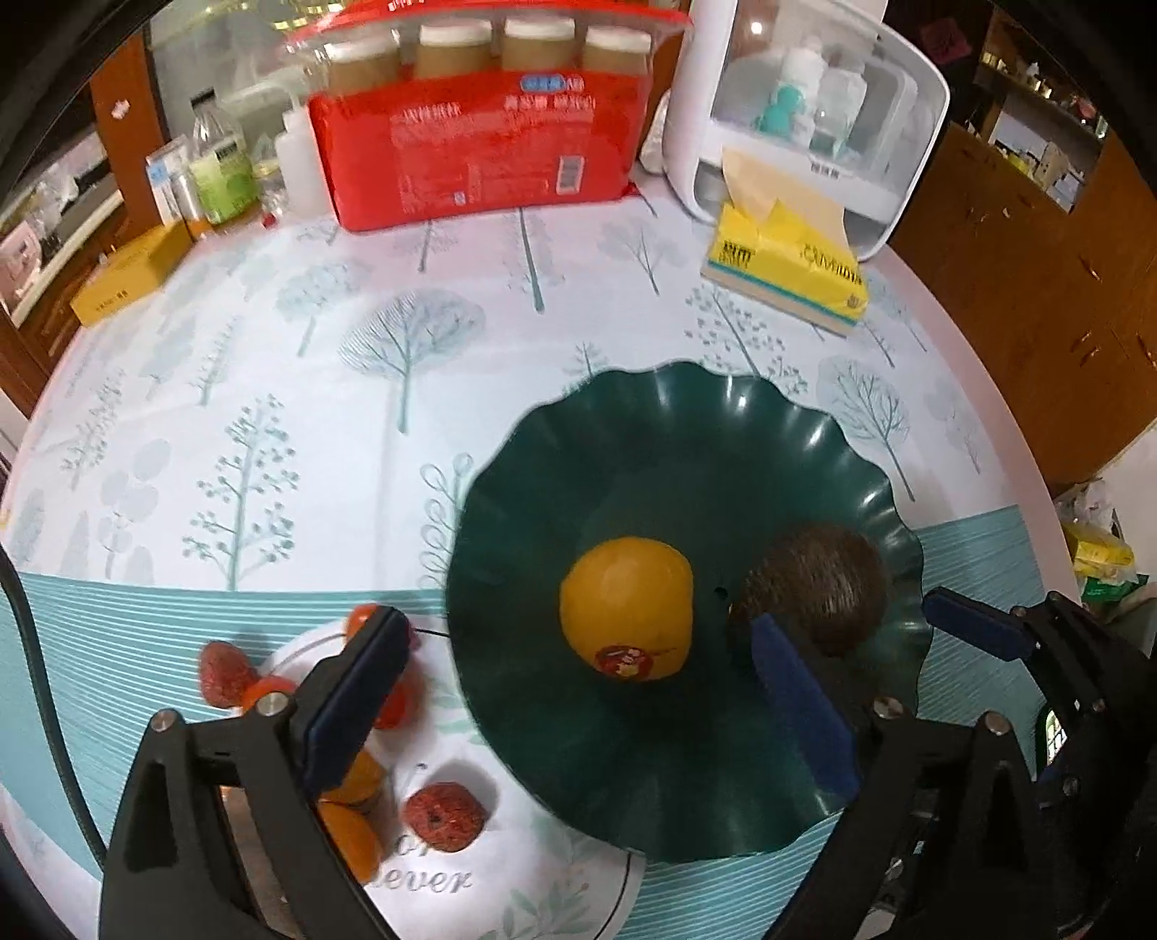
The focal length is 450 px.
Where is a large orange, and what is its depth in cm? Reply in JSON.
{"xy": [624, 599], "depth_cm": 14.4}
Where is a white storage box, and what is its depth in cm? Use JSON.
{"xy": [873, 181], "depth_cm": 27.9}
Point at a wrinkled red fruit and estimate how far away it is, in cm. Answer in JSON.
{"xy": [443, 814], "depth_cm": 12.5}
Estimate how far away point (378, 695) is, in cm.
9.0
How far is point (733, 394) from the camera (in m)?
0.233
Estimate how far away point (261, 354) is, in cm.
24.9
